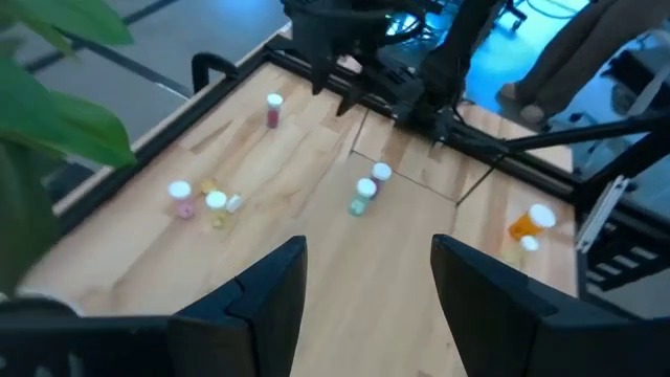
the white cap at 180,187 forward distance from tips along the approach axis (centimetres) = 32.9
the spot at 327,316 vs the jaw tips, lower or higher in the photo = lower
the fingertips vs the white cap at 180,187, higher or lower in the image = lower
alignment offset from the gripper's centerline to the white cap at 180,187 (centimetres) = 22.2 left and 9.4 down
